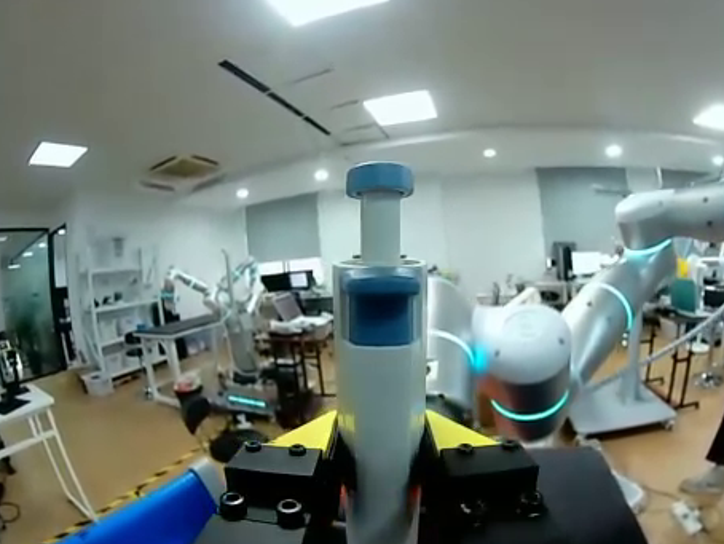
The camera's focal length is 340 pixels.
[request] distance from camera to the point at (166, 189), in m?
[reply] 4.078 meters
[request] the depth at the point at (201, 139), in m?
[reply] 3.005 meters
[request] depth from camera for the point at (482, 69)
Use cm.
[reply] 218.9 centimeters
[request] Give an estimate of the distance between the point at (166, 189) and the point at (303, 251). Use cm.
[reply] 268.5 centimeters
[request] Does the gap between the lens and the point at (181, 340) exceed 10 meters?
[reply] No
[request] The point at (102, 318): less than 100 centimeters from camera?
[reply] No
